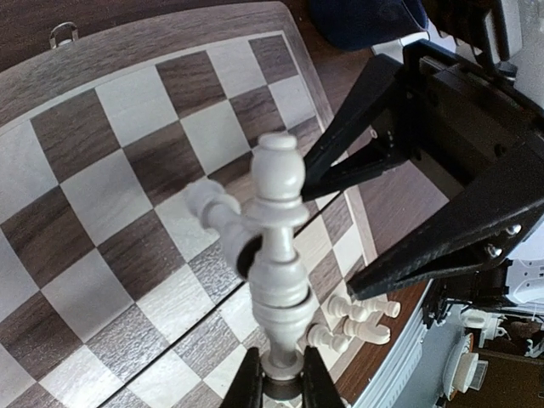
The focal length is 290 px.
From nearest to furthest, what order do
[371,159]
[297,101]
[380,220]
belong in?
[371,159], [297,101], [380,220]

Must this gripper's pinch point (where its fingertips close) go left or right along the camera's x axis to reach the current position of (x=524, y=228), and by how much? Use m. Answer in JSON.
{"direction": "right", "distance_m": 0.087}

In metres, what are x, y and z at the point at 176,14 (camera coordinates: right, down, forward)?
(-0.053, -0.101, 0.116)

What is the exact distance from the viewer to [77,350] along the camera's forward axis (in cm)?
9.1

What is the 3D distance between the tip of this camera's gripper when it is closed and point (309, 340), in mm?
100

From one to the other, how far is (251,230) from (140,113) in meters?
0.080

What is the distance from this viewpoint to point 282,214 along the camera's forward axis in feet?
0.207

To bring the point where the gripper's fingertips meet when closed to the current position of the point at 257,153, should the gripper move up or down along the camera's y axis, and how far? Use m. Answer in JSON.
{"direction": "up", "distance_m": 0.066}

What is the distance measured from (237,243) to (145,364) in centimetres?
9.0

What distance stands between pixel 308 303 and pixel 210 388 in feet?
0.346

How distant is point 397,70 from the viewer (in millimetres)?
108

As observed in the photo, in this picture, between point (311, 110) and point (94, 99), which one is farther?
point (311, 110)

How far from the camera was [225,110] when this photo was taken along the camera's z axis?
0.139 metres

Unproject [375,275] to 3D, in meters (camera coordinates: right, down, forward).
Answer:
(0.032, 0.021, 0.091)

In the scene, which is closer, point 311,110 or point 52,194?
point 52,194

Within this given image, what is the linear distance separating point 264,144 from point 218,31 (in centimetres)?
11.4

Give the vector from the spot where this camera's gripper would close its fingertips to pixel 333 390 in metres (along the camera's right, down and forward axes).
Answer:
(0.013, -0.006, -0.029)

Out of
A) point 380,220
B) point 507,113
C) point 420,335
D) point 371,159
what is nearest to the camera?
point 507,113

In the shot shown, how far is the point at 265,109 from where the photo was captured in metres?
0.157

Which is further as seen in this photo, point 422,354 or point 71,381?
point 422,354

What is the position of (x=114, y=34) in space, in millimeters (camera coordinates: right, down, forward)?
(-75, -80, 97)

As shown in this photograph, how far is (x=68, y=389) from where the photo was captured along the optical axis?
85 mm

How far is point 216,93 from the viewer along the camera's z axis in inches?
5.32

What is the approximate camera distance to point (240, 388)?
0.212 feet

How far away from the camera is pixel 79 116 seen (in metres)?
0.092

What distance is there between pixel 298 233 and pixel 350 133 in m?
0.076

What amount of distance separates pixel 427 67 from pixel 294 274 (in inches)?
4.53
